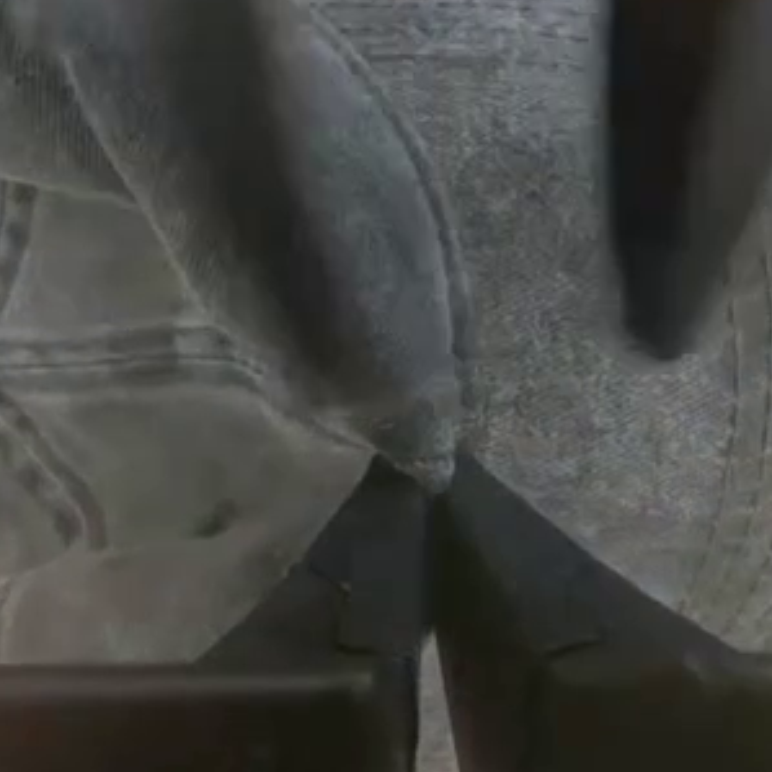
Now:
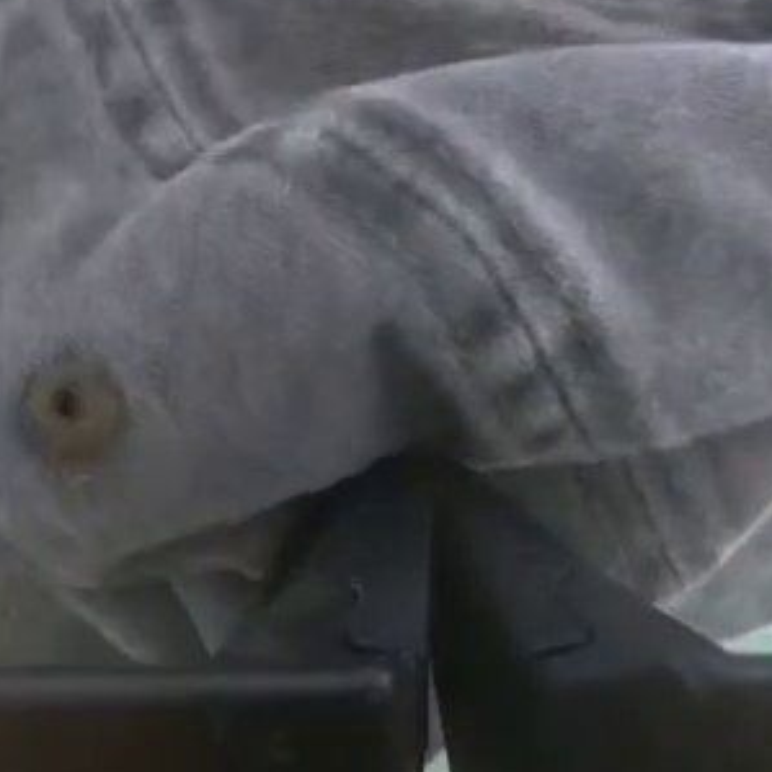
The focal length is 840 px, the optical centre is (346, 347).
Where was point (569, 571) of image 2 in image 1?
on the gripper
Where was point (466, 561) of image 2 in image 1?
on the gripper
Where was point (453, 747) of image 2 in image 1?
on the gripper
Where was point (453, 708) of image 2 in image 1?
on the gripper
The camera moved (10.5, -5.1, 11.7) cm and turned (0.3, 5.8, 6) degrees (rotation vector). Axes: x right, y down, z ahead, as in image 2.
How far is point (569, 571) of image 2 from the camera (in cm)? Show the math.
In image 1: it moves with the camera, so can't triangulate
Depth by eye ≈ 7.3 cm
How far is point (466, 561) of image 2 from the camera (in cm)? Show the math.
In image 1: it moves with the camera, so can't triangulate
Depth by eye ≈ 7.8 cm
